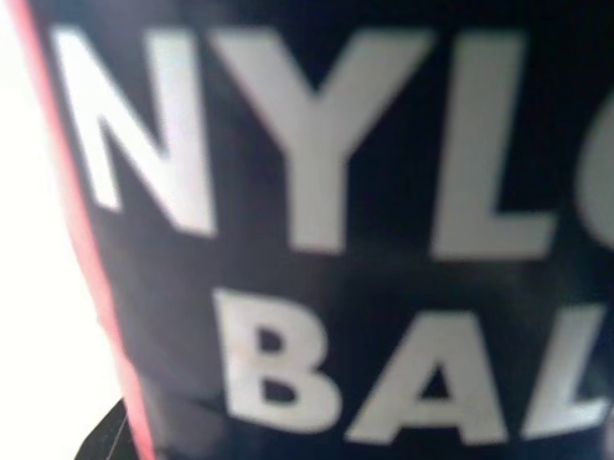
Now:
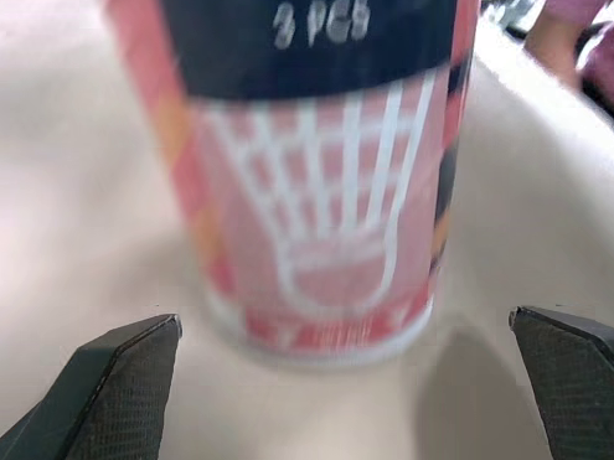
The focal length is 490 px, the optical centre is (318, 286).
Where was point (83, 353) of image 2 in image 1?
on the gripper
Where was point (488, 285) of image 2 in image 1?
out of view
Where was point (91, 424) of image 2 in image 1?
on the gripper
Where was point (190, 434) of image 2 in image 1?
out of view
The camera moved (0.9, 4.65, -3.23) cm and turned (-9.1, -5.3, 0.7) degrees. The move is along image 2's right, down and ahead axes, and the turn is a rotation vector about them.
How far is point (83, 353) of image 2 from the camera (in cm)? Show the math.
In image 1: it moves with the camera, so can't triangulate
Depth ≈ 7.3 cm
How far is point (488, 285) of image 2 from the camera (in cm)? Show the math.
In image 1: out of view, so can't triangulate
Depth ≈ 11.6 cm
